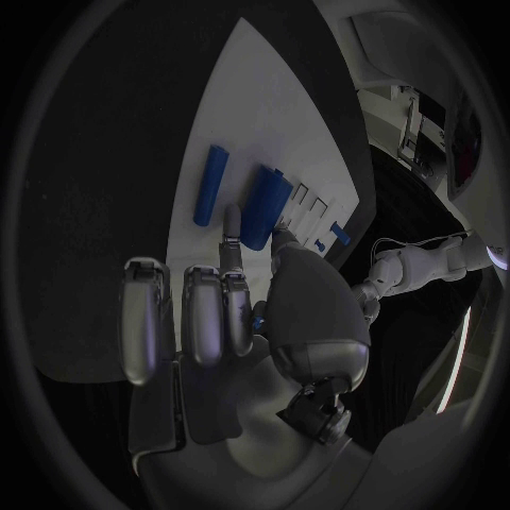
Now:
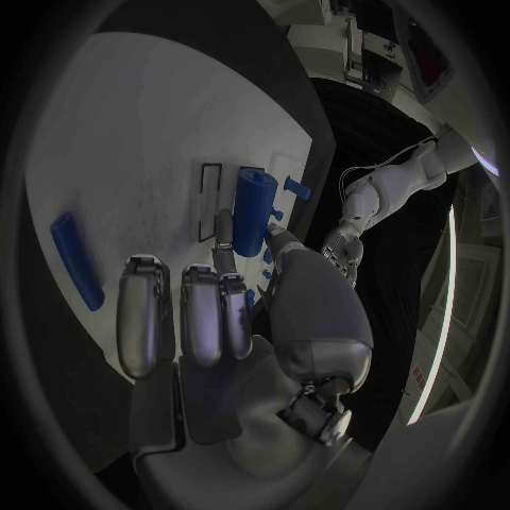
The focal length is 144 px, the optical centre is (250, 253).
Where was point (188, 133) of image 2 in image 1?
[297, 156]
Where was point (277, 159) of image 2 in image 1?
[333, 205]
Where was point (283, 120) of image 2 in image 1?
[345, 176]
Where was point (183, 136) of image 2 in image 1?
[294, 156]
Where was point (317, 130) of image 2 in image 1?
[364, 193]
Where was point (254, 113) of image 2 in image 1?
[331, 163]
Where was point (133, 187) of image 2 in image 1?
[259, 166]
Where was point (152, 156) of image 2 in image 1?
[276, 156]
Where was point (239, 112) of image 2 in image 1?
[324, 159]
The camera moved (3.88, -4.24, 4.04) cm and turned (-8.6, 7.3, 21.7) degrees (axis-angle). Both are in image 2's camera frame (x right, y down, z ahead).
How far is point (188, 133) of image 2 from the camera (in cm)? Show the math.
Same point in image 1: (297, 156)
Lens distortion: too large to triangulate
Estimated depth ~ 8.2 cm
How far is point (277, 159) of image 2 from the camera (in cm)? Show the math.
Same point in image 1: (333, 205)
Lens distortion: too large to triangulate
Estimated depth ~ 18.7 cm
